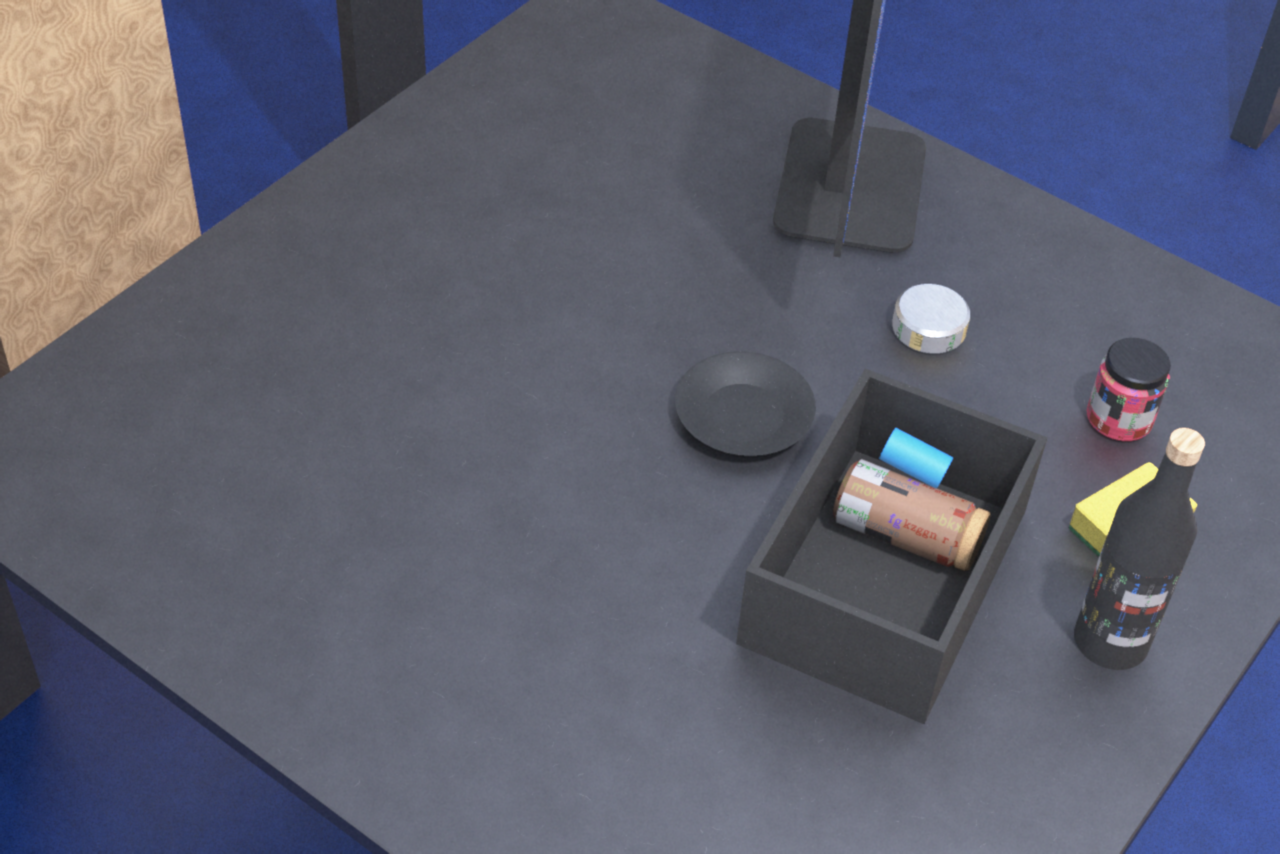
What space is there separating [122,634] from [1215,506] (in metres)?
1.140

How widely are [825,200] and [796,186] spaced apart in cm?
4.2

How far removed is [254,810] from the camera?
101.99 inches

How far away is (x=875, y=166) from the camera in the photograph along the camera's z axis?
2401mm

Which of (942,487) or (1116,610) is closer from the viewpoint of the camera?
(1116,610)

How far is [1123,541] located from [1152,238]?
1747 mm

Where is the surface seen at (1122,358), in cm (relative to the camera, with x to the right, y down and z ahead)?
(51.6, -7.3, 207.5)

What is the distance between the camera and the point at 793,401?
6.988 feet

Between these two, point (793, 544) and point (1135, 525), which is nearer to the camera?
point (1135, 525)

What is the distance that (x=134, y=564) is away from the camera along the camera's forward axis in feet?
6.419

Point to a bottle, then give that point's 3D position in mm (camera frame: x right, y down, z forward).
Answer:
[1141, 561], at (465, 125, 1797)

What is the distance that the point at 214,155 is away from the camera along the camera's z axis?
3.468m

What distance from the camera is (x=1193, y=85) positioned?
372.4 cm

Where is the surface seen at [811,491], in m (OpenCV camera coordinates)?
(0.172, 0.065, 1.944)

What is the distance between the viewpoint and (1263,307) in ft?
7.469

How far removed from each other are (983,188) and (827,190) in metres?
0.198

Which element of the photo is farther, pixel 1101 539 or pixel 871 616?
pixel 1101 539

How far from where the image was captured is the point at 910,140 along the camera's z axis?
2.437 m

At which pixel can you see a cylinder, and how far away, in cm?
[915,458], 197.0 cm
